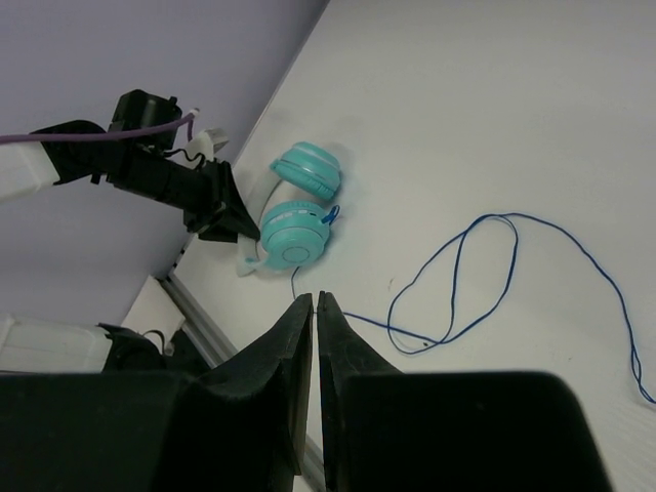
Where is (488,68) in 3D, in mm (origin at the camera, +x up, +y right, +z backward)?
(205, 180, -456)

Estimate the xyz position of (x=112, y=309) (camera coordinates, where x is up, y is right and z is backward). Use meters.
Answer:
(-0.116, -0.420, -0.776)

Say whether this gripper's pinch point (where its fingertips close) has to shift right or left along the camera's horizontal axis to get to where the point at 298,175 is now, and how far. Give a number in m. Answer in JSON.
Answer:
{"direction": "left", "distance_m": 0.033}

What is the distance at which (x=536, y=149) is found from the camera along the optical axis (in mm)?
386

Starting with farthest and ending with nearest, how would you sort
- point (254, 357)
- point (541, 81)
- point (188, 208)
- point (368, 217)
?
point (188, 208), point (368, 217), point (541, 81), point (254, 357)

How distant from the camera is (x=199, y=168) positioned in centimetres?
56.0

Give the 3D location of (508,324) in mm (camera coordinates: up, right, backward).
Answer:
(-65, 153, -345)

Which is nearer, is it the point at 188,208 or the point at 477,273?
the point at 477,273

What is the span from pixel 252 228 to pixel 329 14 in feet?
1.407

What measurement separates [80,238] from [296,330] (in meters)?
0.729

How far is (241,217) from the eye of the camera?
561 mm

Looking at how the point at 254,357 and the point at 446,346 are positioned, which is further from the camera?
the point at 446,346

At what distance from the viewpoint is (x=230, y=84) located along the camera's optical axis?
0.744 meters

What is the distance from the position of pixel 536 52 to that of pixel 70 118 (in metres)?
0.652

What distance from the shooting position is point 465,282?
38.2cm

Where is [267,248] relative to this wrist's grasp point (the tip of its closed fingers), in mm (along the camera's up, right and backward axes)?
(20, -70, -337)

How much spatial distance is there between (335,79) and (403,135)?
0.664 ft

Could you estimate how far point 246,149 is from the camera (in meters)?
0.736

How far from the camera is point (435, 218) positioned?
429mm

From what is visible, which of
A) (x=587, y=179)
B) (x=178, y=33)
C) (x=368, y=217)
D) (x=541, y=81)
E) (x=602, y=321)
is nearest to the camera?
(x=602, y=321)

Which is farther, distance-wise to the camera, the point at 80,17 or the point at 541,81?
the point at 80,17

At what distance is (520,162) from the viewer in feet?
1.285

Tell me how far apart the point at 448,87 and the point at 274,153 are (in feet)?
0.993

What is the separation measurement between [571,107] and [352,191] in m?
0.254

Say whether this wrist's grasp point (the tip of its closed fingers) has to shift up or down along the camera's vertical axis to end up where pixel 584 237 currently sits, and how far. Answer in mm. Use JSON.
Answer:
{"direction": "up", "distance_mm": 29}

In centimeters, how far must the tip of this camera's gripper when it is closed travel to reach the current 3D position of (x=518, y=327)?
25.5

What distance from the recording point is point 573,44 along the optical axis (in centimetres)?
40.0
